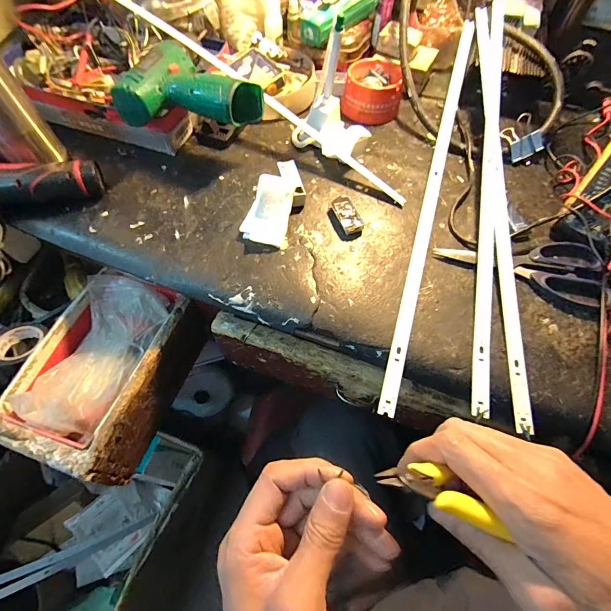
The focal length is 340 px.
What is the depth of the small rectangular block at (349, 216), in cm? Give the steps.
Opposite edges: (336, 198), (357, 233)
Actual size ≈ 4.8 cm
Apparent size = √((357 − 336)² + (233 − 198)²) = 41 px
Distance from the camera = focal length × actual size / apparent size = 340 × 4.8 / 41 = 39.8 cm
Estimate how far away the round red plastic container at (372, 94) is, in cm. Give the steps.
Opposite edges: (373, 56), (373, 125)
Actual size ≈ 10.1 cm
Apparent size = 125 − 56 = 69 px
Distance from the camera = focal length × actual size / apparent size = 340 × 10.1 / 69 = 49.8 cm
